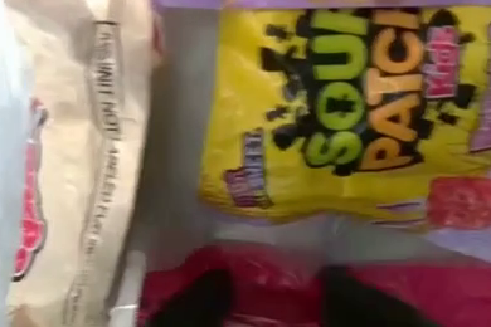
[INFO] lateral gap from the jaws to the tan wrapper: Left by 33 mm
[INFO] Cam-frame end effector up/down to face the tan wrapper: Up
